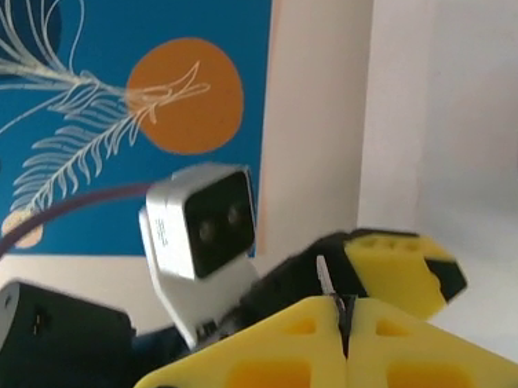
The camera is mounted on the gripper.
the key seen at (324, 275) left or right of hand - Left
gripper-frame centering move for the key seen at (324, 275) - Left 12 mm / down 123 mm
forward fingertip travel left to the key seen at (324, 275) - 152 mm
